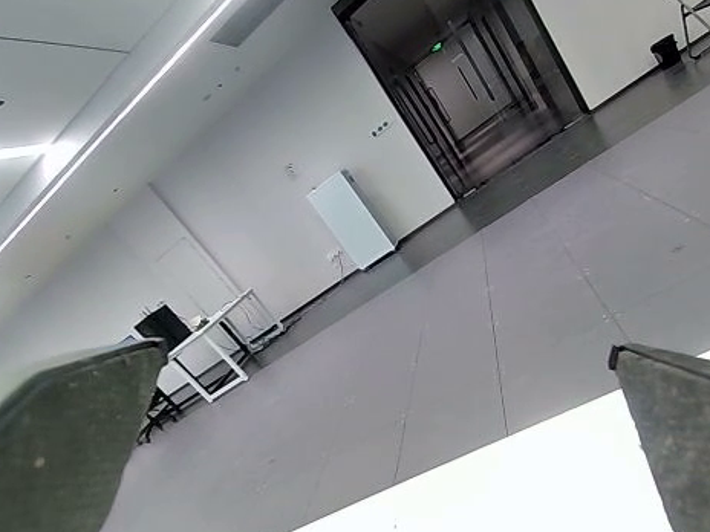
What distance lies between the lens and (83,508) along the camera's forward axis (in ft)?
0.228

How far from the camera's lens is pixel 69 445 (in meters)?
0.068

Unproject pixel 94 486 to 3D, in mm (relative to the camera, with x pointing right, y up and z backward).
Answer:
(-41, -35, -72)

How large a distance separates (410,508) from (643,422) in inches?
14.15

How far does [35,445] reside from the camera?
0.201 feet

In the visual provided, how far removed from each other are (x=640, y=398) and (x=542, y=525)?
263 millimetres

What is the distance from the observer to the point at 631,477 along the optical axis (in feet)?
0.895

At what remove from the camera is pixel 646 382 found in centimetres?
7.7

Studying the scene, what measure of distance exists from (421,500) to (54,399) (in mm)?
385

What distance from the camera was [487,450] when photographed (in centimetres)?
38.8

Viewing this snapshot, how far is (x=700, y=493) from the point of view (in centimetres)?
6.3

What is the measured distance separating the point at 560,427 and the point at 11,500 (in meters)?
0.377

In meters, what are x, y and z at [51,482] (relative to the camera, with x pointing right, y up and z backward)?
(-0.041, -0.030, -0.064)

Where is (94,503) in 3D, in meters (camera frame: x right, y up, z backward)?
(-0.041, -0.037, -0.072)

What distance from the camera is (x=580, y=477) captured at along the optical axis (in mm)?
297

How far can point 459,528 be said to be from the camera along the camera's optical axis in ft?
1.079
